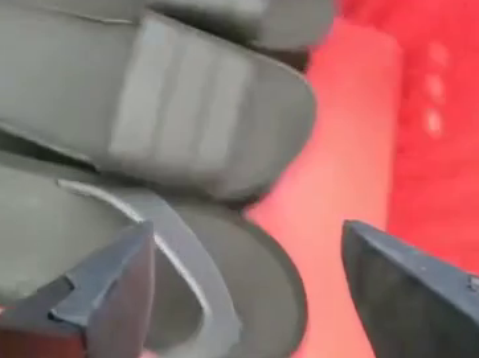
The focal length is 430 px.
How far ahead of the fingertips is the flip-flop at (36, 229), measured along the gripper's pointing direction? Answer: 5 in
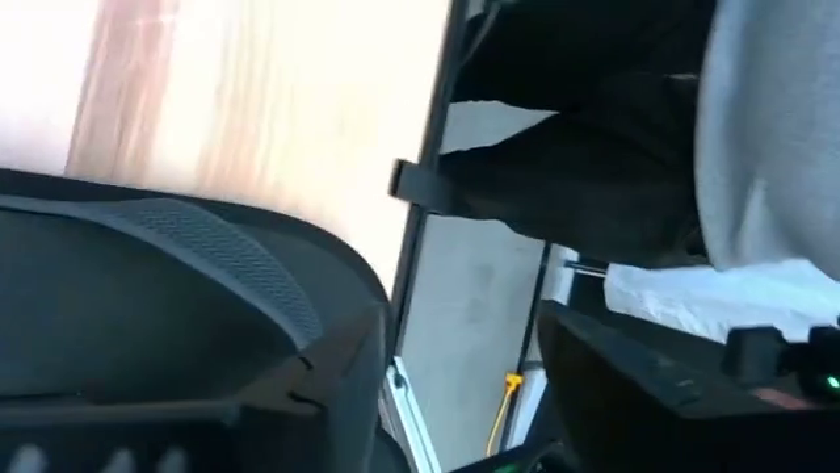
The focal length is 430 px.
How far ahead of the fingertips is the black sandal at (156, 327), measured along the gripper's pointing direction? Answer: 2 in
